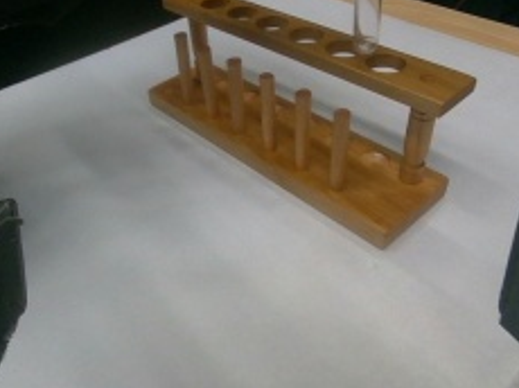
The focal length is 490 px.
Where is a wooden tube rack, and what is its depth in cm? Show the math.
Location: (373, 186)
Opposite edges: (275, 181), (326, 27)
Apparent size = √((326 − 275)² + (181 − 27)²) = 162 px
True size ≈ 10.6 cm
Distance = focal length × true size / apparent size = 490 × 10.6 / 162 = 32.1 cm
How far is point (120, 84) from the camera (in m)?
0.468
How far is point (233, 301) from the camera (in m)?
0.272
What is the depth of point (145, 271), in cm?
29.4
